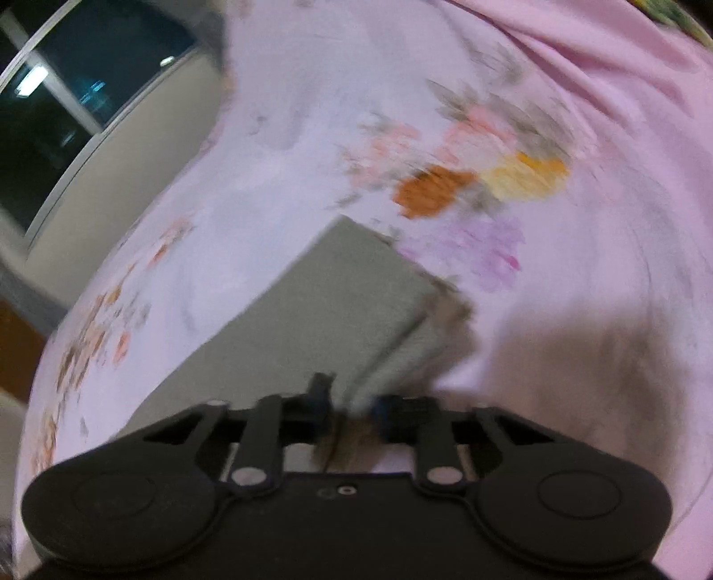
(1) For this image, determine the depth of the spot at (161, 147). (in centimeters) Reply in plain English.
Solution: The distance between the lens and the spot at (161, 147) is 148 cm.
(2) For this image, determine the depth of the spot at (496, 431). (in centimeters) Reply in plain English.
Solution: The distance between the lens and the spot at (496, 431) is 7 cm.
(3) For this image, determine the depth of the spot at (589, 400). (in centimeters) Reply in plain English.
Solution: The distance between the lens and the spot at (589, 400) is 10 cm.
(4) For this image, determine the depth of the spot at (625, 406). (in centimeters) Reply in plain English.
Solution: The distance between the lens and the spot at (625, 406) is 9 cm.
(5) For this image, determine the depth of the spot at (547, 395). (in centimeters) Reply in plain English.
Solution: The distance between the lens and the spot at (547, 395) is 11 cm.
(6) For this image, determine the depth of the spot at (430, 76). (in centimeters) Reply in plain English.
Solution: The distance between the lens and the spot at (430, 76) is 23 cm.
